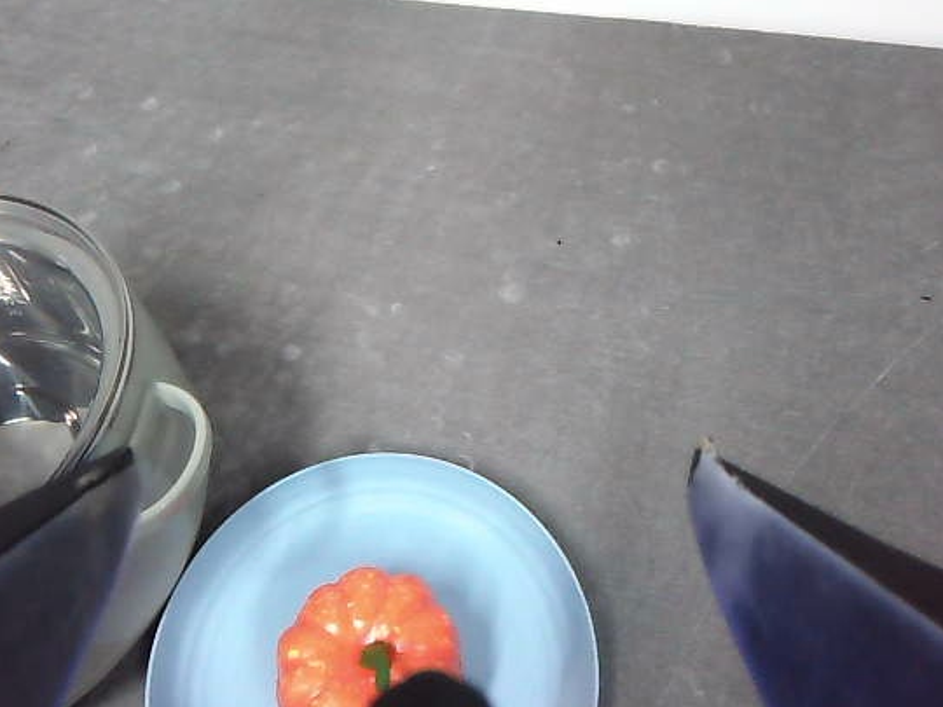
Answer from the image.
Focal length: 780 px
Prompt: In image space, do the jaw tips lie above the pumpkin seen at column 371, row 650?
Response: yes

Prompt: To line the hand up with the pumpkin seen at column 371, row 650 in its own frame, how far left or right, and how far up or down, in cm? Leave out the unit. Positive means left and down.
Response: 1.8, 16.6

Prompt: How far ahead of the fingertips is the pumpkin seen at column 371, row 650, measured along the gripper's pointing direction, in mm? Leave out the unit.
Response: 130

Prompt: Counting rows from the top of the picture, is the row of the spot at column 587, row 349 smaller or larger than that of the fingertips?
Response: smaller

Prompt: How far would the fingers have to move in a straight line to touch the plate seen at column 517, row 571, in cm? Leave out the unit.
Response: 27.8

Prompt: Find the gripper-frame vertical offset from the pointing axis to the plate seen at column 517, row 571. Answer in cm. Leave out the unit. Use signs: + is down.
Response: 18.5

